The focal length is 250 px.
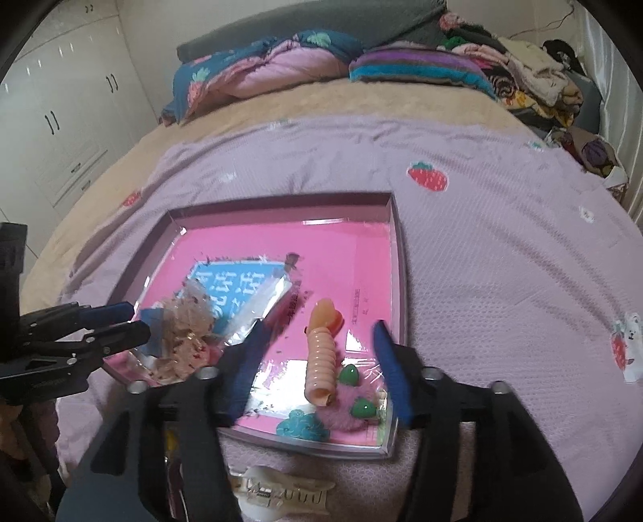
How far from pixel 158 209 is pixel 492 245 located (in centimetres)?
48.4

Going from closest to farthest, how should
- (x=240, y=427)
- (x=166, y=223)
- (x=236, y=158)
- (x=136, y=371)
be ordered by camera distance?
(x=240, y=427) < (x=136, y=371) < (x=166, y=223) < (x=236, y=158)

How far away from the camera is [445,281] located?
7.63 inches

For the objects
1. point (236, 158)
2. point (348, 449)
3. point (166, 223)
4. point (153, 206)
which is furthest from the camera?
point (236, 158)

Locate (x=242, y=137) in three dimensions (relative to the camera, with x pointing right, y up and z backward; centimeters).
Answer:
(-17.2, 28.5, -48.3)

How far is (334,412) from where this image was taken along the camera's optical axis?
0.124 m

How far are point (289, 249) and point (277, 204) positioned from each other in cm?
5.6

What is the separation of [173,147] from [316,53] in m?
0.778

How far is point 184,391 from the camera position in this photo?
0.208 feet

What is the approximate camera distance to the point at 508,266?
0.607ft

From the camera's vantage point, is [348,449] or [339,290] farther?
[339,290]

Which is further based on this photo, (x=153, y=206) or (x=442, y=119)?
(x=442, y=119)

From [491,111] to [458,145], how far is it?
40.2 cm

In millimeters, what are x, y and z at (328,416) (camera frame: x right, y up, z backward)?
(5, -90, -125)

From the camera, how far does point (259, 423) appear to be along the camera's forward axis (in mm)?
148

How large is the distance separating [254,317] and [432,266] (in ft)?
0.520

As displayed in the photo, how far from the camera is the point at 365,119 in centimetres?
45.0

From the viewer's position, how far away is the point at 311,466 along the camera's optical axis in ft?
0.407

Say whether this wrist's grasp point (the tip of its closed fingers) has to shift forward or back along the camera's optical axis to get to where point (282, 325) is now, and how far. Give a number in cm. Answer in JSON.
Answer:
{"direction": "forward", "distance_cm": 6.9}

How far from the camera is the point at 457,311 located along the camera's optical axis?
174 millimetres

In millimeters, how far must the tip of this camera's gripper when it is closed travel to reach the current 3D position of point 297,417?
75

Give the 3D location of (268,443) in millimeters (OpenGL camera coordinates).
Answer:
(-30, -105, -115)

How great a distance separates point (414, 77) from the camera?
27.73 inches

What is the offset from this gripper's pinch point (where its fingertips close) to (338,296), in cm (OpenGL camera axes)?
(1.5, 0.9, -7.8)

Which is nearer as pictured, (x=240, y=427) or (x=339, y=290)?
(x=240, y=427)

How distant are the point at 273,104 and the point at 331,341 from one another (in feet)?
2.847

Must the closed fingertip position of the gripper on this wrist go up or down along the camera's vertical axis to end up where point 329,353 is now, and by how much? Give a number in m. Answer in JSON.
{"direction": "down", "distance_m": 0.019}
